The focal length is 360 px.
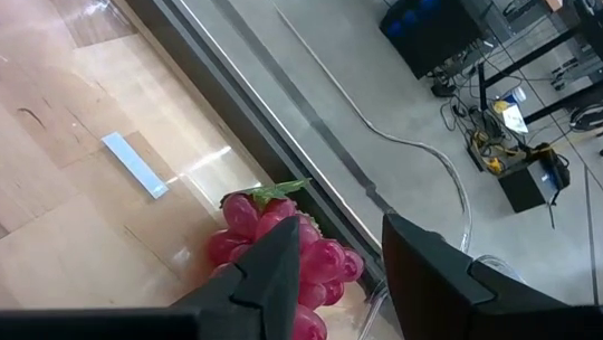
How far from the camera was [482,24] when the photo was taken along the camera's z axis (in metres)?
2.088

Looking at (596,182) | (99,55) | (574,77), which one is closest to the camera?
(99,55)

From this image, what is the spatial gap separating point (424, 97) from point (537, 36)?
1479 millimetres

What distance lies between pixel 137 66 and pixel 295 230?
0.580 feet

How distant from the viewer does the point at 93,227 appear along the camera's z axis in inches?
6.71

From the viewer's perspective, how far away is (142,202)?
18.8 cm

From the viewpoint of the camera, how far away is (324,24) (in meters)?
2.045

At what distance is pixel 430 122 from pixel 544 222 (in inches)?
56.55

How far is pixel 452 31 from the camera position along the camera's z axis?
2168 mm

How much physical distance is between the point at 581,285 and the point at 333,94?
2.626 m

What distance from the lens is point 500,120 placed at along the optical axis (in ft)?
8.911

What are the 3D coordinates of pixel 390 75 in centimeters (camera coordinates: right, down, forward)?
(55.9, -59.3, 226.9)

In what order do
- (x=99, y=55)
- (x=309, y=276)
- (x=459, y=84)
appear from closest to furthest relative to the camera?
(x=309, y=276) → (x=99, y=55) → (x=459, y=84)

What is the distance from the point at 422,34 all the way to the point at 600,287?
106.28 inches

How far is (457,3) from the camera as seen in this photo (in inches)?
81.31

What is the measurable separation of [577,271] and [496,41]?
2.045m

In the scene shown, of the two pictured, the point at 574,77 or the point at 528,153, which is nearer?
the point at 528,153

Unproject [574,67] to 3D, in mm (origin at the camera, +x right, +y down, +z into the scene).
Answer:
(3437, -1286, 4412)

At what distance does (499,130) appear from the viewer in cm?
279.2

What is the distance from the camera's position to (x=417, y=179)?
198.6 centimetres

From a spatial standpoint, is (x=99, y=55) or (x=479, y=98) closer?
(x=99, y=55)

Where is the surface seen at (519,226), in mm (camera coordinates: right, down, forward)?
(1578, 407, 2551)

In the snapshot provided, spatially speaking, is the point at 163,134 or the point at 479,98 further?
the point at 479,98
